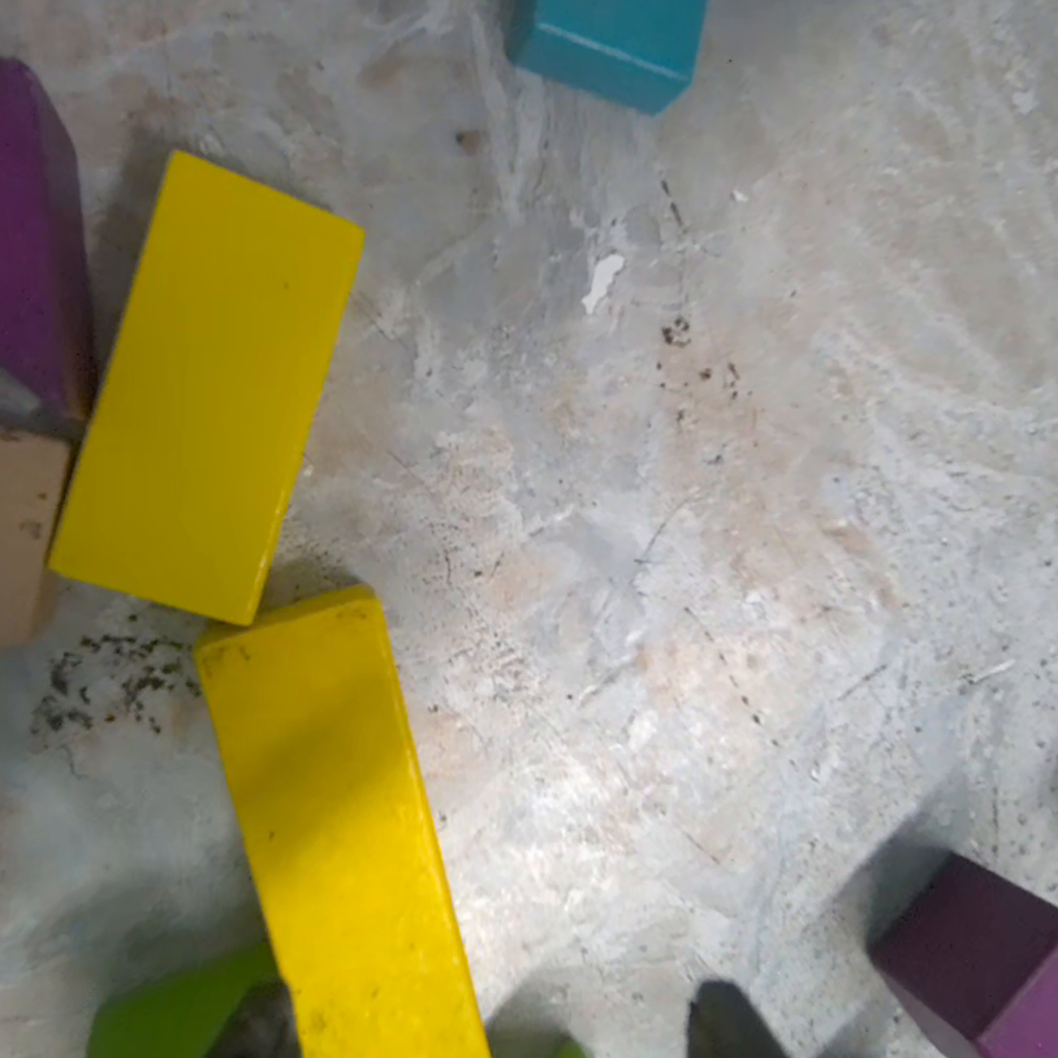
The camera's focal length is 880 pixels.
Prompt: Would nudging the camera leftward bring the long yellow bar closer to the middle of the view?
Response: yes

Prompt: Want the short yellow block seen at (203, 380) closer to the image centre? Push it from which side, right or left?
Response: left

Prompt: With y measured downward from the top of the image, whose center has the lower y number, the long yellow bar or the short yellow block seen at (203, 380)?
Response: the short yellow block

